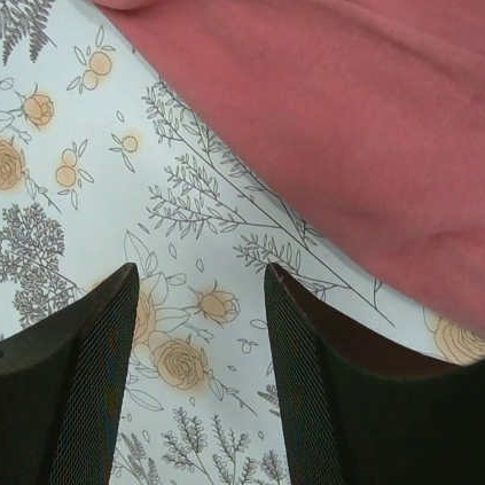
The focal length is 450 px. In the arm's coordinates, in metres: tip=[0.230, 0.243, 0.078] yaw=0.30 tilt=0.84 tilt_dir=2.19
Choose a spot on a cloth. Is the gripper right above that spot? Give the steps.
Cloth: pixel (414, 48)
Going straight down, the gripper lands at: (248, 244)
Gap right in the picture ≈ 0.068 m
Gap up in the picture ≈ 0.081 m
Picture right, in the arm's axes = (cos(yaw), sin(yaw)) = (cos(0.30), sin(0.30)) = (0.955, 0.296)
Picture up, in the arm's axes = (-sin(yaw), cos(yaw)) = (-0.296, 0.955)
Move = gap right × picture right + gap up × picture up = 0.068 × (0.955, 0.296) + 0.081 × (-0.296, 0.955) = (0.041, 0.097) m
New position = tip + move = (0.230, 0.243) + (0.041, 0.097) = (0.271, 0.340) m
Distance to move = √(0.041² + 0.097²) = 0.105 m
Lined up (within 0.02 m)? 0.105 ≥ 0.02, so no
